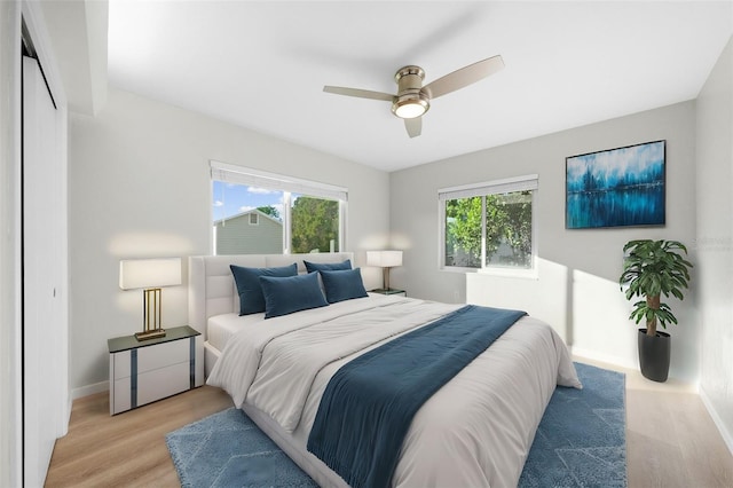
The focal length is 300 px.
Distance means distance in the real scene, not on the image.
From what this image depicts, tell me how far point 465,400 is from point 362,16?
2117 millimetres

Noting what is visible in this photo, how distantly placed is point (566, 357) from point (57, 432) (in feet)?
12.2

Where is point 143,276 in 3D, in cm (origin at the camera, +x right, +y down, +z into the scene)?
(-178, 26, 241)

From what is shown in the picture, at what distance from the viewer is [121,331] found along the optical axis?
2.61m

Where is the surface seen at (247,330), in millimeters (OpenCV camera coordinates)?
(-889, 649, 2258)

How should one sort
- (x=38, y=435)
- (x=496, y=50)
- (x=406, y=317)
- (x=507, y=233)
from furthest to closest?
(x=507, y=233) → (x=406, y=317) → (x=496, y=50) → (x=38, y=435)

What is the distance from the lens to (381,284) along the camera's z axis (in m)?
5.19

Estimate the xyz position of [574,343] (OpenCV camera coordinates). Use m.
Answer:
(2.38, 1.13, 3.44)

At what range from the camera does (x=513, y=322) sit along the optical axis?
2420 mm

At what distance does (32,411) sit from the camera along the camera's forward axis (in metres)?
1.36

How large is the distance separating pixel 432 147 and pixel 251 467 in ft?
12.5

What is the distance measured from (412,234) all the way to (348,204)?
120 cm

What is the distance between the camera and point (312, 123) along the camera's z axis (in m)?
3.26

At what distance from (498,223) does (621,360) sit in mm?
1978

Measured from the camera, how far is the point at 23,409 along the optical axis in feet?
4.18

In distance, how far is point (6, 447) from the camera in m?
1.00

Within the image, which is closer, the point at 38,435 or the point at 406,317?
the point at 38,435

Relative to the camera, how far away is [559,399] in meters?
2.44

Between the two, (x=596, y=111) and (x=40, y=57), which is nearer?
(x=40, y=57)

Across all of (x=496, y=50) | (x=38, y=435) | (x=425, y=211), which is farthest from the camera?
(x=425, y=211)

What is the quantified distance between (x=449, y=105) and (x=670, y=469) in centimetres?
301

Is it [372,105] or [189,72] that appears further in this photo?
[372,105]

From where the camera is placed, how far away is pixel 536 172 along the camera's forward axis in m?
3.69
